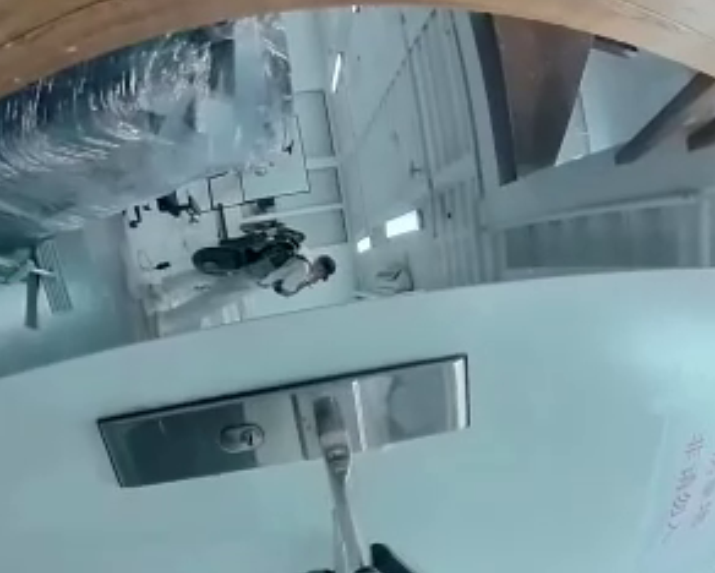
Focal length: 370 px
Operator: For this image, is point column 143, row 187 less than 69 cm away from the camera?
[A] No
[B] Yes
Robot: [A] No
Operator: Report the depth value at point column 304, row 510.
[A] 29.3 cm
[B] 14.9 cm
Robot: [A] 29.3 cm
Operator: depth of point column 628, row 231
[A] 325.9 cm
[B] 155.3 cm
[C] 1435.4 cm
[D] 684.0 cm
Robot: [B] 155.3 cm
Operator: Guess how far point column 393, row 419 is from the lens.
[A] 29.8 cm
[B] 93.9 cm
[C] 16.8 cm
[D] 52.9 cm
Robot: [A] 29.8 cm
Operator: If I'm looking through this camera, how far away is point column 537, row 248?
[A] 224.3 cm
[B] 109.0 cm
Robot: [A] 224.3 cm
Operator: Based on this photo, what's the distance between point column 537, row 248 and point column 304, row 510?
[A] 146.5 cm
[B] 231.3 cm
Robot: [B] 231.3 cm
